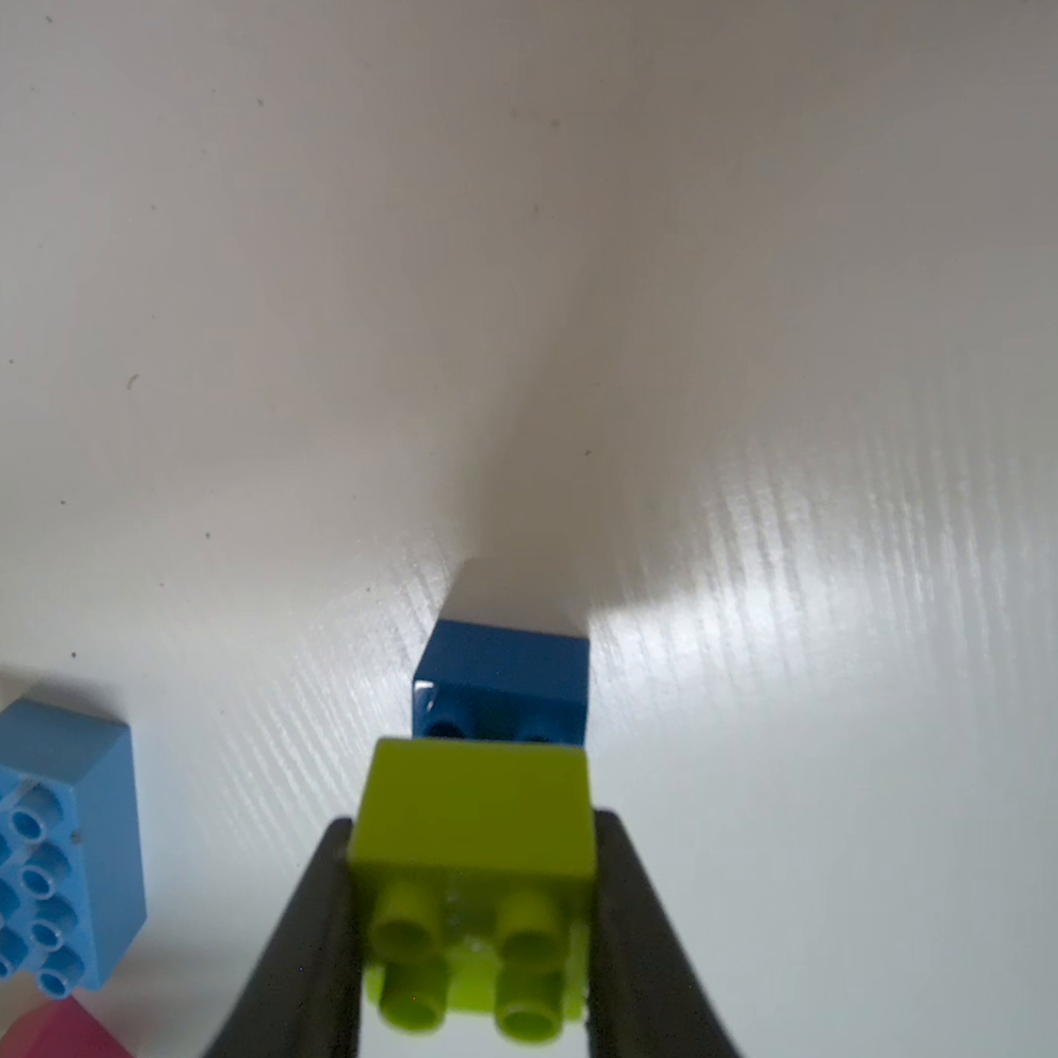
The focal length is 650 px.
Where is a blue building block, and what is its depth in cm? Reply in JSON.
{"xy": [41, 798], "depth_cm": 14.6}
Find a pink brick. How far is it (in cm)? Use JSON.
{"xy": [55, 1045], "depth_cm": 19.2}
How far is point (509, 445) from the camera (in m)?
0.124
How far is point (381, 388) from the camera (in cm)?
12.4
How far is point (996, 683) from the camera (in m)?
0.120
